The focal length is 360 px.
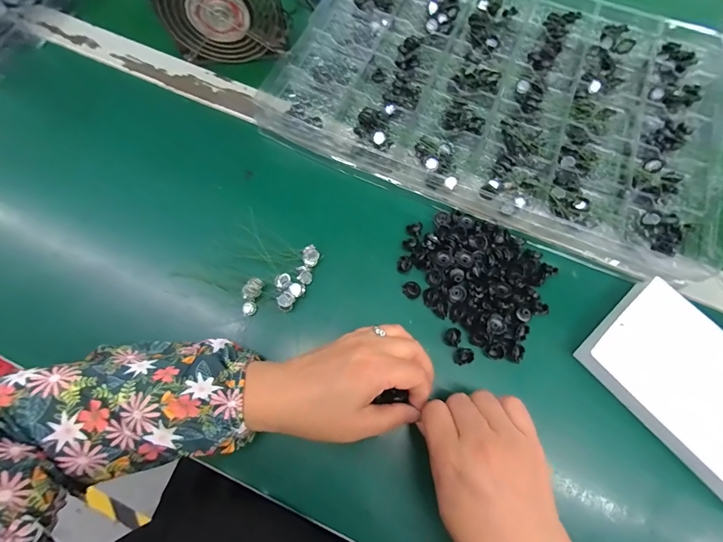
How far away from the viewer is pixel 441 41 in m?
0.408

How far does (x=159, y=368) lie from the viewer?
0.828ft

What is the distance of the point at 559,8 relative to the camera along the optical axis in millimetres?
421

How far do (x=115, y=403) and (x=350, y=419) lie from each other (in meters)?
0.153

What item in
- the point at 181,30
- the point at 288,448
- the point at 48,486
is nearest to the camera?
the point at 48,486

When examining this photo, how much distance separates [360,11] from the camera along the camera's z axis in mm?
428

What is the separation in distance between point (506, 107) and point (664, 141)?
0.160 meters

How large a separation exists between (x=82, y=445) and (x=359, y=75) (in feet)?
1.304

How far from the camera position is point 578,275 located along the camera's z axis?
0.342 metres

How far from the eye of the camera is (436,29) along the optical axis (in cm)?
41.2

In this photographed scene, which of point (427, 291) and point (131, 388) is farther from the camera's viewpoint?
point (427, 291)

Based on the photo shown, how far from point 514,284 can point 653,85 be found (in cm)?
28.3

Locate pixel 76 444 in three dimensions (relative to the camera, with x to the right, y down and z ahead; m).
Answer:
(-0.181, 0.111, 0.229)

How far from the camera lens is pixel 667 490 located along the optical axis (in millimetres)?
296

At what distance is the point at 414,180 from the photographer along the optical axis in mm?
368

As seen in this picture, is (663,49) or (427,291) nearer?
(427,291)

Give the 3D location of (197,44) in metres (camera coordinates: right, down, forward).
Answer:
(-0.183, -0.253, 0.400)

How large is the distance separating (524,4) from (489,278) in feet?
1.132

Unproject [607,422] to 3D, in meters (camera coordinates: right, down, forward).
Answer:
(0.210, 0.129, 0.307)

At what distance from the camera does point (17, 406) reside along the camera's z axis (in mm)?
224

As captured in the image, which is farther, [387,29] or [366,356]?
[387,29]

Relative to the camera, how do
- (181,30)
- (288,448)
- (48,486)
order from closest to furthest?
(48,486) → (288,448) → (181,30)

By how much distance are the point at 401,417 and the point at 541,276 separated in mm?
184
